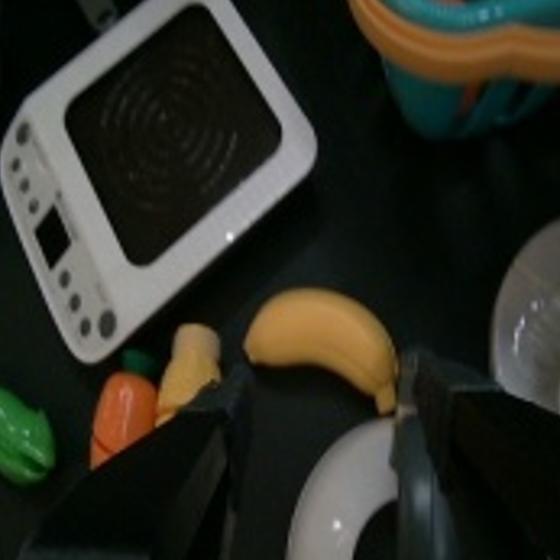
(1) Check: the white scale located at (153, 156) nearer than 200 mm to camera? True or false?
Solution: False.
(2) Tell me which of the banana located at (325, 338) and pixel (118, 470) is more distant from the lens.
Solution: The banana located at (325, 338), it's more distant.
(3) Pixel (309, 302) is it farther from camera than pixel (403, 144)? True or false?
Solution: False.
